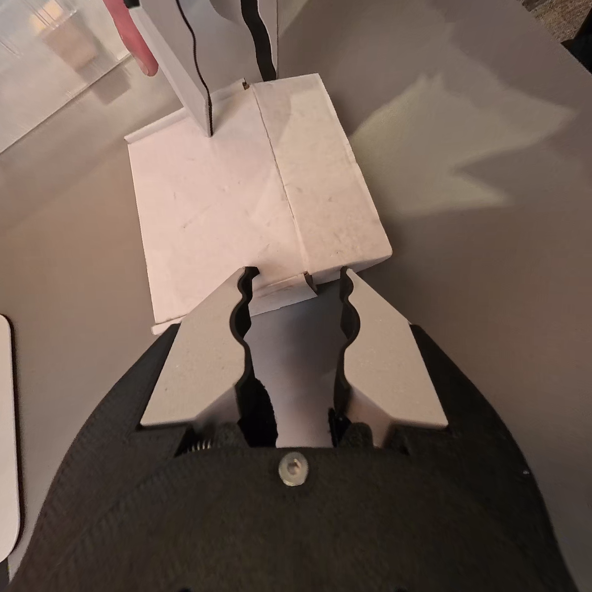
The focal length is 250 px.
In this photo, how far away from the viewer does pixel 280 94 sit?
175mm

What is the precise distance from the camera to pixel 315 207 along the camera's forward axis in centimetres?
15.4

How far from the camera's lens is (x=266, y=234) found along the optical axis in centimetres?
15.5

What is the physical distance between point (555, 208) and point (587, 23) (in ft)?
1.288

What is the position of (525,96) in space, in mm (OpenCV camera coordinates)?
(167, -145, 181)

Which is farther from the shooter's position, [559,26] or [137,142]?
[559,26]

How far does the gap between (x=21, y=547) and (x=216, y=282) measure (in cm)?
29.7

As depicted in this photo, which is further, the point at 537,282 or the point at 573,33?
the point at 573,33

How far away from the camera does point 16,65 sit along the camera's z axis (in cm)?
25.5

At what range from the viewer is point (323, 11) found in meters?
0.235

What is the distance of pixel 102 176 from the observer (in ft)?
0.876

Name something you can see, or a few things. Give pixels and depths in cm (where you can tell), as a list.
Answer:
- shut white mailer box [224,198]: 16.5 cm
- grey table [480,304]: 16.5 cm
- clear plastic bin [48,48]

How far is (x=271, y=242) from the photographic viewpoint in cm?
15.4

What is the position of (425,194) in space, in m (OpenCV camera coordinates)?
(0.097, -0.076, 0.186)

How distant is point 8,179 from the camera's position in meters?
0.303

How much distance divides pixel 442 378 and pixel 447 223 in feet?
0.484

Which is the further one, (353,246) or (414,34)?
(414,34)

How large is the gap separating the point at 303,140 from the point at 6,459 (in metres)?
0.377
